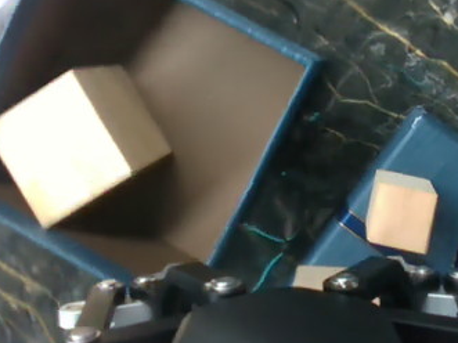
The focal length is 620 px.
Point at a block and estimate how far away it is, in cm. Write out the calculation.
Position in the image: (78, 138)
Edges: (13, 177), (141, 98)
Size in pixels = sqrt((141 - 13)^2 + (177 - 98)^2) = 150 px
Physical size ≈ 8.1 cm
Distance from the camera = focal length * physical size / size in pixels = 620 * 8.1 / 150 = 33.5 cm
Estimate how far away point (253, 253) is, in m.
0.375
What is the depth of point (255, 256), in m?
0.375
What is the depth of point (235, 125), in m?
0.369
